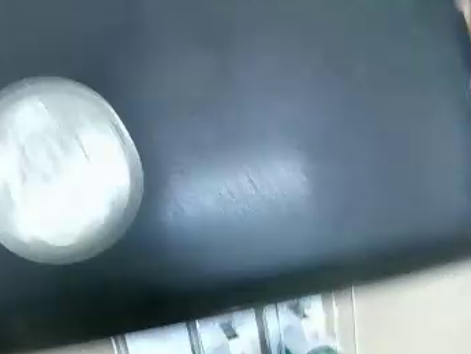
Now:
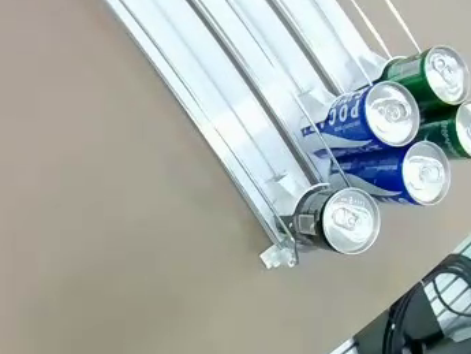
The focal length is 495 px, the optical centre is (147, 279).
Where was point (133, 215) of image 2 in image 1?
out of view
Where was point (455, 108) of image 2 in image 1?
out of view
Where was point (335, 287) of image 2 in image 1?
out of view
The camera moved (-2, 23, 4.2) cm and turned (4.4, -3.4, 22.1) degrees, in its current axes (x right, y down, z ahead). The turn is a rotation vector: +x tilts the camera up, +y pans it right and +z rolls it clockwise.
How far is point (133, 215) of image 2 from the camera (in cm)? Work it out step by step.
Match in image 1: out of view, so can't triangulate
Estimated depth ~ 47.2 cm
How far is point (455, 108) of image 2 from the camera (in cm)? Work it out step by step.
Match in image 1: out of view, so can't triangulate
Estimated depth ~ 34.7 cm
